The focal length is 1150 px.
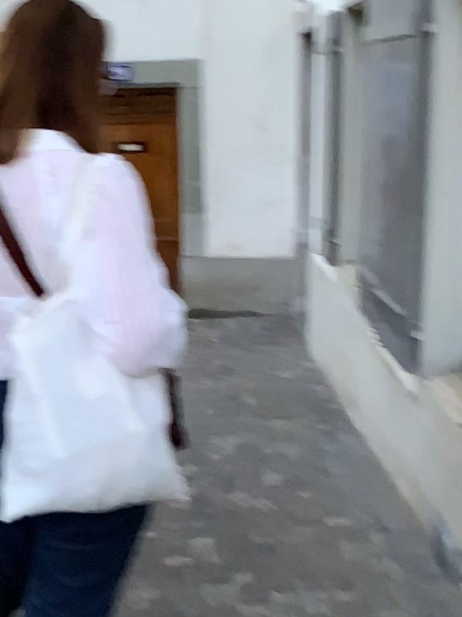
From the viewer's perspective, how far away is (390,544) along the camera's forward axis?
13.6 feet

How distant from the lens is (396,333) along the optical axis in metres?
4.73

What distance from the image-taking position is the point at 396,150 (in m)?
4.63

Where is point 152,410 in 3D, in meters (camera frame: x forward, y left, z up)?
(1.84, 0.13, -0.16)

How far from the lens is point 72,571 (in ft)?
6.46

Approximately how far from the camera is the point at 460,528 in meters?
3.72

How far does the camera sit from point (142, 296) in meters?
1.83

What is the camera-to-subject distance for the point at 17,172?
1877mm

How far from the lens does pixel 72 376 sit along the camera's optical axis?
69.7 inches

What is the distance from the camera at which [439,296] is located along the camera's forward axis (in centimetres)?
430

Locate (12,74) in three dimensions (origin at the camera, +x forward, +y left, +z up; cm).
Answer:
(189, 36, 38)

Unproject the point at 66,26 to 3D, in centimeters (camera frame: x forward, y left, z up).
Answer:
(193, 28, 47)
